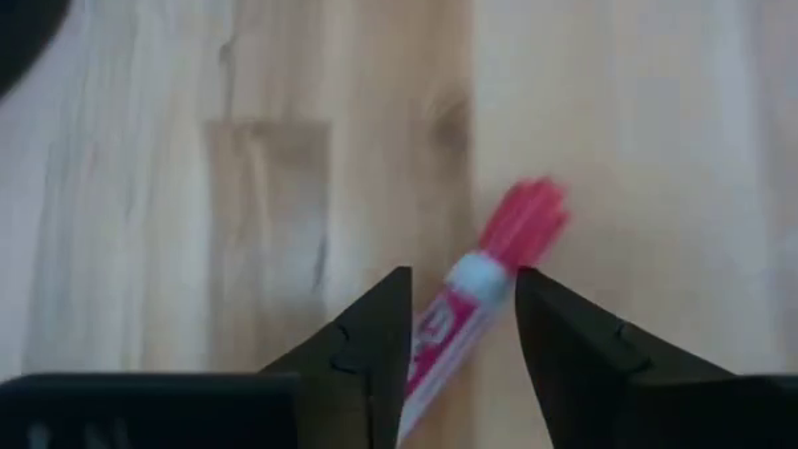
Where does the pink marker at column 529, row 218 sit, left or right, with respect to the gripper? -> right
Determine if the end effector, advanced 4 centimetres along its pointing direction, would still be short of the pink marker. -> no
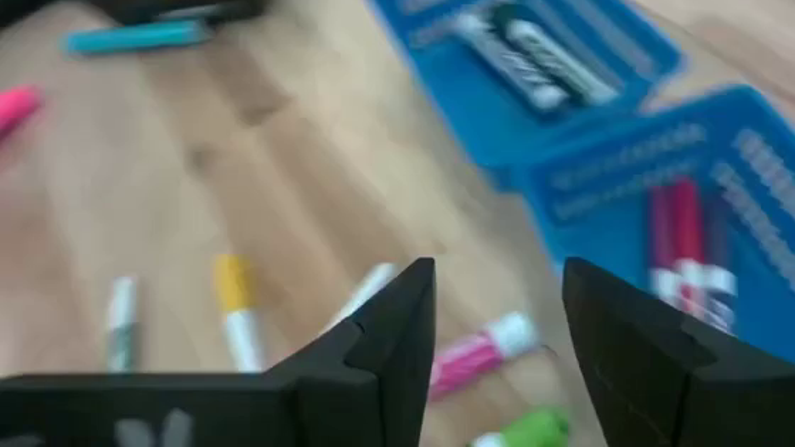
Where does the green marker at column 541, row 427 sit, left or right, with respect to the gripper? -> right
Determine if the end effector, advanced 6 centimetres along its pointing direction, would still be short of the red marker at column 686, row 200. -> yes
